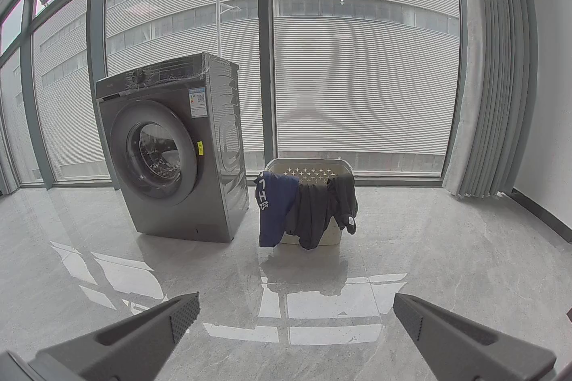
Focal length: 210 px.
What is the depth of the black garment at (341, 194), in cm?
82.4
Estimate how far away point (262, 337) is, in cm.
57.2
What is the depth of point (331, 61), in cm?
129.4
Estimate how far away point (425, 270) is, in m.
0.781
